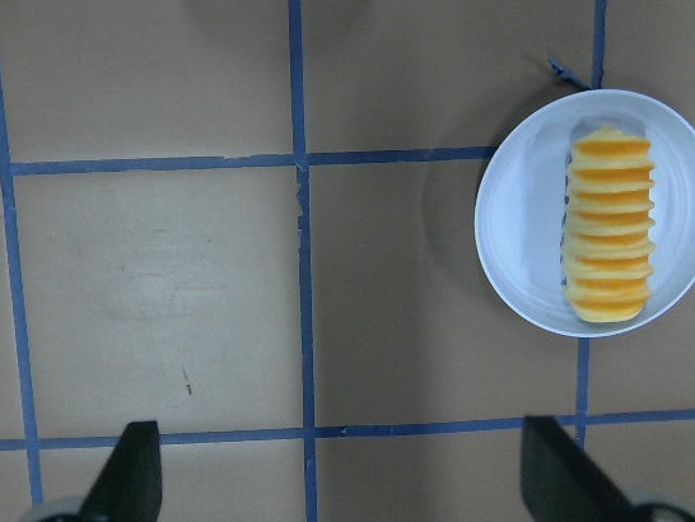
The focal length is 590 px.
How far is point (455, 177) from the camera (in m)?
0.489
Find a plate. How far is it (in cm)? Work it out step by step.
Pixel: (521, 196)
Opposite edges: (584, 92), (584, 336)
Apparent size = 336 - 92 = 244 px
Physical size ≈ 19.9 cm
Depth = focal length × physical size / apparent size = 590 × 19.9 / 244 = 48.1 cm
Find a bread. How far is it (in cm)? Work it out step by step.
Pixel: (609, 247)
Opposite edges: (607, 126), (607, 321)
Apparent size = 321 - 126 = 195 px
Physical size ≈ 15.4 cm
Depth = focal length × physical size / apparent size = 590 × 15.4 / 195 = 46.6 cm
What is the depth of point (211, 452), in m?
0.518
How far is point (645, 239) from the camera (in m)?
0.457
